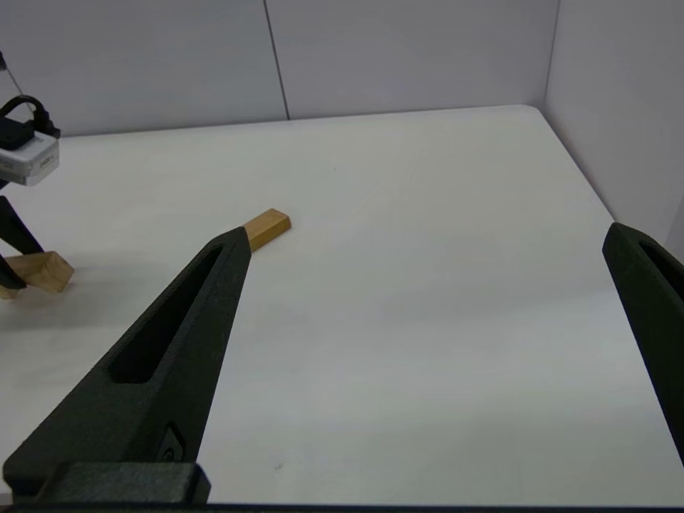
Tell me the distance between the camera and the slab seen at (268, 229). [centimeters] Number only.
46.5
Tell me the distance between the camera and the block seen at (40, 271). [centimeters] Number only.
41.8
Tell me the distance between the camera and the spot at (286, 55). [centimeters] Number only.
62.9
Tell me the distance between the camera and the spot at (682, 301). [centimeters] Number only.
9.0
